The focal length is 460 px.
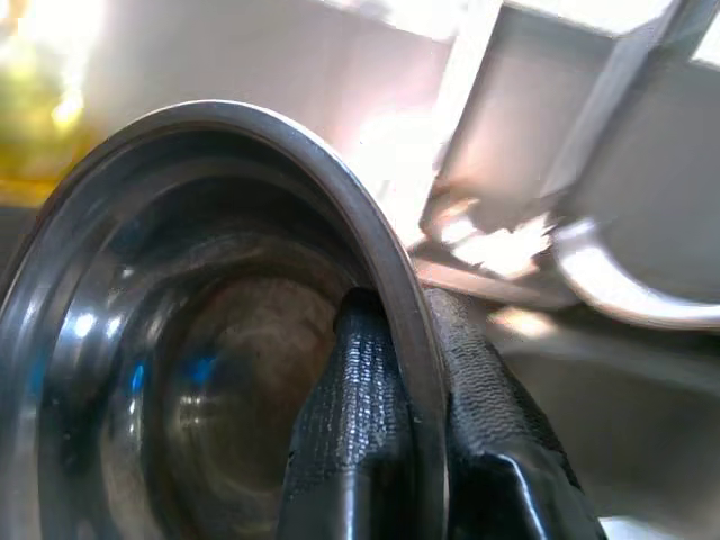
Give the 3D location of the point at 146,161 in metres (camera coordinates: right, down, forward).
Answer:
(-0.054, -0.027, 0.116)

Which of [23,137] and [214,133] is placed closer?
[214,133]

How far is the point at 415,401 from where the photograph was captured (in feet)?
0.205

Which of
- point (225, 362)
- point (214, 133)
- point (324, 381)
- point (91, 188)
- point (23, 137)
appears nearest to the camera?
point (324, 381)

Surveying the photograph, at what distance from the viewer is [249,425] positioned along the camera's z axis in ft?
0.438

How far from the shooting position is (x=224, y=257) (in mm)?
138

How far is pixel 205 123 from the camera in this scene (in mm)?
95

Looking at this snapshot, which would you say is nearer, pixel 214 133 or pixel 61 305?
pixel 214 133

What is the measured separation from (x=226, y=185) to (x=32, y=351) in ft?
0.250

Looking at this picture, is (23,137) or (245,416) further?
(23,137)

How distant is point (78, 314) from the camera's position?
13.8 cm

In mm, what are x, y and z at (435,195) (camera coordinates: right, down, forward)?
(50, -47, 299)

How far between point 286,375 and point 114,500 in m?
0.062

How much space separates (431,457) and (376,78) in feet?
1.162

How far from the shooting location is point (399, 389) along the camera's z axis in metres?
0.063

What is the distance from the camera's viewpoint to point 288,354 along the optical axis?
0.427 feet

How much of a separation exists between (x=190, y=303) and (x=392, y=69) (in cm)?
28.7

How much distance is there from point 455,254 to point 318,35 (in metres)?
0.202

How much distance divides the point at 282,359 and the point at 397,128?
0.299 m

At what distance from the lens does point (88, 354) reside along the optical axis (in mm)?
140

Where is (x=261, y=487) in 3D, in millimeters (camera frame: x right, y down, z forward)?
(-28, 63, 130)

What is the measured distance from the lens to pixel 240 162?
0.112 meters

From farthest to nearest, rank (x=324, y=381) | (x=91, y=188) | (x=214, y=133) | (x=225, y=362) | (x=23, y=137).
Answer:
(x=23, y=137) → (x=225, y=362) → (x=91, y=188) → (x=214, y=133) → (x=324, y=381)
